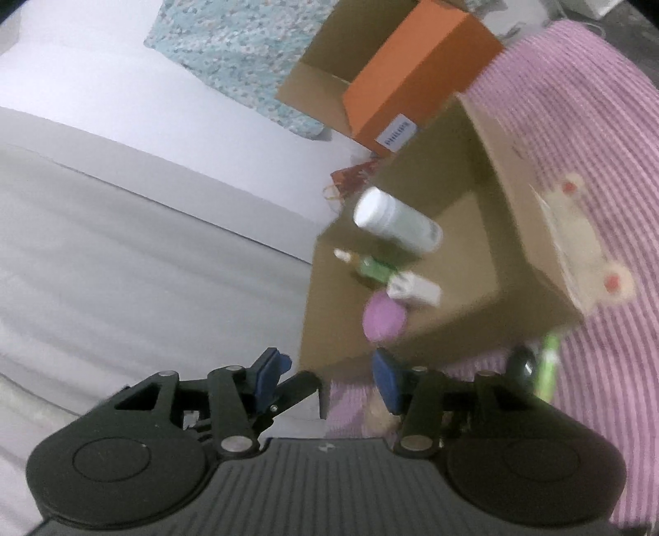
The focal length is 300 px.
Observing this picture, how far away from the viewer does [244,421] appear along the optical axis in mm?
65

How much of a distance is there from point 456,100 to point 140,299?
120.1 cm

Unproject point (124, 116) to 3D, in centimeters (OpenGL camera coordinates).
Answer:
(-80.9, 64.9, -88.9)

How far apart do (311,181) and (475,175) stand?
1.028 m

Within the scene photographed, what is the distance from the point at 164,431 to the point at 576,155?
357 millimetres

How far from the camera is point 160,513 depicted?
33 mm

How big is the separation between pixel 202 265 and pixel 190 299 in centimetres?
15.8

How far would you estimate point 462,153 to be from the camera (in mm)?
296

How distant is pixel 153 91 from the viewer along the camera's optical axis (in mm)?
989

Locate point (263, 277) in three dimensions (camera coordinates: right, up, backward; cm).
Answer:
(-28.7, 0.7, -135.3)

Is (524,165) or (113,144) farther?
(113,144)

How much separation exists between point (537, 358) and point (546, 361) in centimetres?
1.8

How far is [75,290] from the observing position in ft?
2.916

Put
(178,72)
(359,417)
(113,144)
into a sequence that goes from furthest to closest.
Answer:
1. (178,72)
2. (113,144)
3. (359,417)

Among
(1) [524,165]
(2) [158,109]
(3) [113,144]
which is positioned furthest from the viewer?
(2) [158,109]

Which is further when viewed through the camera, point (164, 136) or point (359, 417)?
point (164, 136)

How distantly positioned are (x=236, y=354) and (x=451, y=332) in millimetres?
1123

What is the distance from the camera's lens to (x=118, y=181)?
3.400ft

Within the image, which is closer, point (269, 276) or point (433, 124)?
point (433, 124)

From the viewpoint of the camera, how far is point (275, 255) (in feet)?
4.623

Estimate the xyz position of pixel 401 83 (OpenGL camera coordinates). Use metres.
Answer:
(0.155, 0.407, -0.529)

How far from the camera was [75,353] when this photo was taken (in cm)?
81.3

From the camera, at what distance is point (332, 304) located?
1.385 ft
